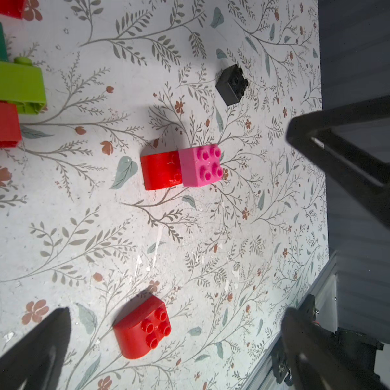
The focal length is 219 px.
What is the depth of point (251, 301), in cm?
35.3
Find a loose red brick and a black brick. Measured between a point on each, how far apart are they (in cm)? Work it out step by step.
Loose red brick: pixel (142, 328), depth ≈ 19.8 cm
Black brick: pixel (232, 84), depth ≈ 27.2 cm
Gap in the image plane ≈ 26.2 cm
Depth gap = 27.2 - 19.8 = 7.4 cm
Total distance = √(gap in the image plane² + depth gap²) = √(26.2² + 7.4²) = 27.2 cm
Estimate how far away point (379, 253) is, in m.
0.580
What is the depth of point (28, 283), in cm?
15.6
